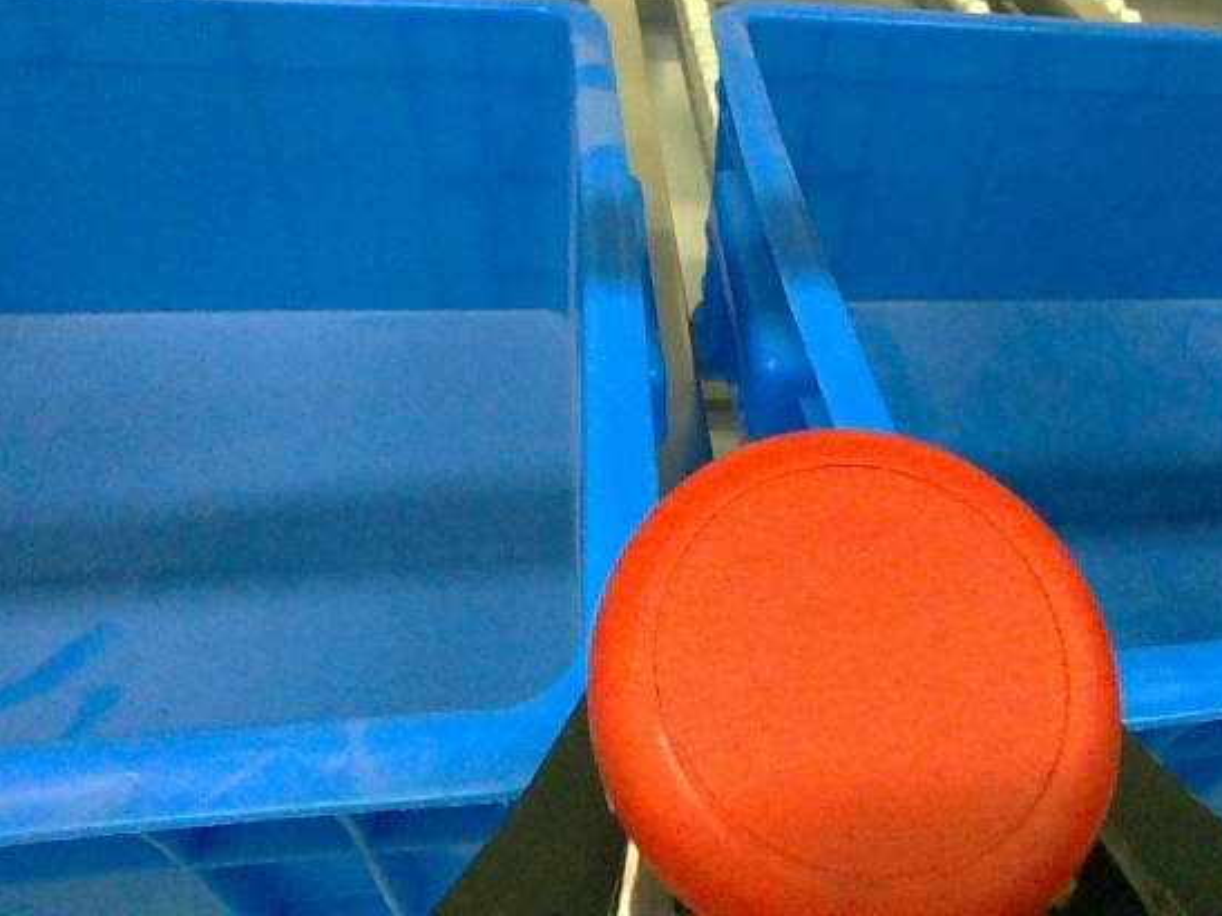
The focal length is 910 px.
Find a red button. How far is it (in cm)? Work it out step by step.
Location: (854, 680)
Edges: (590, 672), (1115, 672)
Span in the image = 1115 - 590 = 525 px
True span ≈ 3.6 cm
Depth = focal length × true span / span in the image = 910 × 3.6 / 525 = 6.2 cm
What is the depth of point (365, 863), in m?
0.155
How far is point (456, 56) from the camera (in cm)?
36.0
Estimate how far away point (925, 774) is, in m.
0.059
